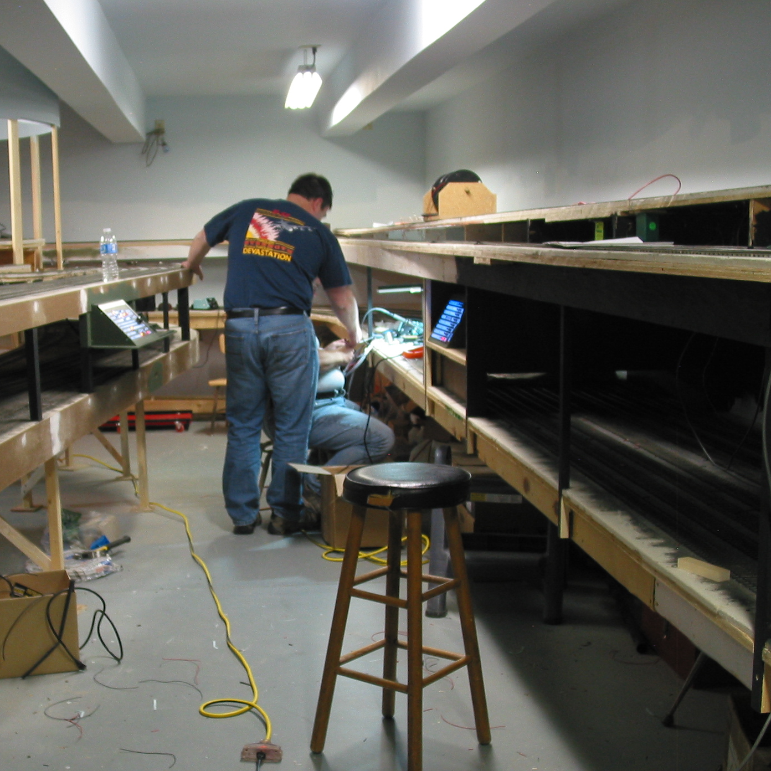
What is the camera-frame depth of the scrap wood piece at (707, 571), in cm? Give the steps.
Opposite edges: (676, 560), (730, 578)
Real span parallel to the image plane ≈ 11.2 cm
Apparent span = sqrt((730 - 676)^2 + (578 - 560)^2) = 57 px
Focal length ≈ 940 px
Distance = focal length * real span / apparent span = 940 * 11.2 / 57 = 184.7 cm
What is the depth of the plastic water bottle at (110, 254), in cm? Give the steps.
Opposite edges: (107, 227), (110, 280)
Real span parallel to the image plane ≈ 29.5 cm
Apparent span = sqrt((110 - 107)^2 + (280 - 227)^2) = 53 px
Distance = focal length * real span / apparent span = 940 * 29.5 / 53 = 523.2 cm
